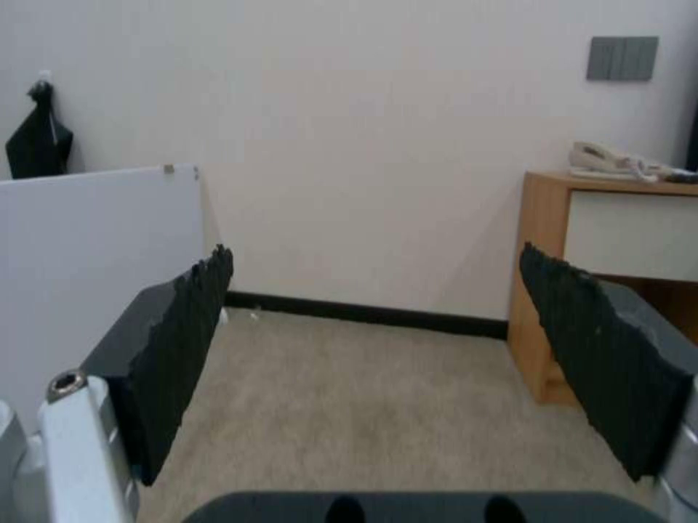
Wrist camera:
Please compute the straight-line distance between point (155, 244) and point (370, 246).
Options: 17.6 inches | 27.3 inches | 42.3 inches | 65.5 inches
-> 27.3 inches
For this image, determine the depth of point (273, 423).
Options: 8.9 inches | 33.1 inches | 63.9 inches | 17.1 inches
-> 33.1 inches
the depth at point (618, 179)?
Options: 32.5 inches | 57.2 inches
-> 32.5 inches
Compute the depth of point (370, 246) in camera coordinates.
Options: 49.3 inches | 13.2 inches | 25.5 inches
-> 49.3 inches
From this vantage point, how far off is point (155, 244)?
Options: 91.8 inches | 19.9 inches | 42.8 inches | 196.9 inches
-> 42.8 inches
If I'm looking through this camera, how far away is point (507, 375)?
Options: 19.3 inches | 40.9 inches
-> 40.9 inches
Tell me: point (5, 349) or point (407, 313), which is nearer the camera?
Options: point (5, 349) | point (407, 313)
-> point (5, 349)
